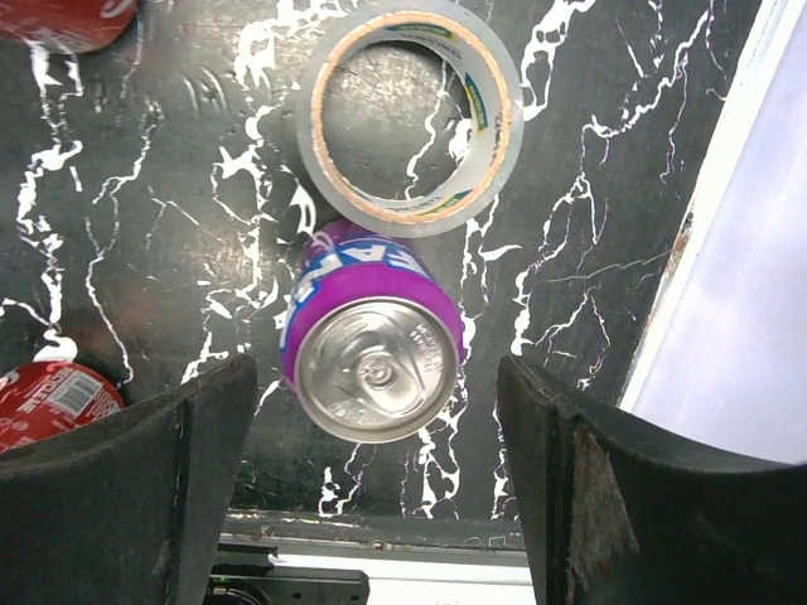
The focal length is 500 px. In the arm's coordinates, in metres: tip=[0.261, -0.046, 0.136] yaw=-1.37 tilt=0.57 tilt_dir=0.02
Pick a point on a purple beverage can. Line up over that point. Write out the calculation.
Purple beverage can: pixel (373, 353)
Spot straight below the gripper: (374, 348)
Error right in the image ~ 0.000 m
Error up in the image ~ -0.002 m
Image right, in the arm's axes = (cos(yaw), sin(yaw)) = (cos(-1.37), sin(-1.37)) = (0.199, -0.980)
Image up, in the arm's axes = (-sin(yaw), cos(yaw)) = (0.980, 0.199)
Move = error right * image right + error up * image up = 0.000 * (0.199, -0.980) + (-0.002) * (0.980, 0.199) = (-0.002, 0.000) m
Goal = tip + move = (0.261, -0.046) + (-0.002, 0.000) = (0.259, -0.046) m
Distance to move = sqrt((-0.002)**2 + 0.000**2) = 0.002 m
Lined up before the move (within 0.02 m)? 0.002 < 0.02, so yes
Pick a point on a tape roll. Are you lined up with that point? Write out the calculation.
Tape roll: pixel (406, 120)
Spot straight below the gripper: (374, 348)
Error right in the image ~ 0.026 m
Error up in the image ~ 0.074 m
Image right, in the arm's axes = (cos(yaw), sin(yaw)) = (cos(-1.37), sin(-1.37)) = (0.199, -0.980)
Image up, in the arm's axes = (-sin(yaw), cos(yaw)) = (0.980, 0.199)
Move = error right * image right + error up * image up = 0.026 * (0.199, -0.980) + 0.074 * (0.980, 0.199) = (0.078, -0.011) m
Goal = tip + move = (0.261, -0.046) + (0.078, -0.011) = (0.339, -0.057) m
Distance to move = sqrt(0.078**2 + (-0.011)**2) = 0.079 m
Lined up (within 0.02 m)? 0.079 >= 0.02, so no
